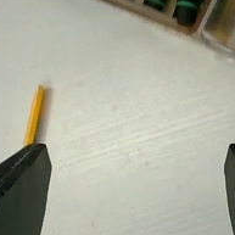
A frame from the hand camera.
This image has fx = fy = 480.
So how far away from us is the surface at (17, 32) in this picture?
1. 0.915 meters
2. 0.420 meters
2
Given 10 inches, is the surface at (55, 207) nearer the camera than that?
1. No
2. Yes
1
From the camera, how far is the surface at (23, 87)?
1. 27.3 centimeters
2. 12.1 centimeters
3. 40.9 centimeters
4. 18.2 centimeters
3
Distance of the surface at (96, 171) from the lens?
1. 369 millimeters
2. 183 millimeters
1
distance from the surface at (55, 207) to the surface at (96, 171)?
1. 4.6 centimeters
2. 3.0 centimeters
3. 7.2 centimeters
1
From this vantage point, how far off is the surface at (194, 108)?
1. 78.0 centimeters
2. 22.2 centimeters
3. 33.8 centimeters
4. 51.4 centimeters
3
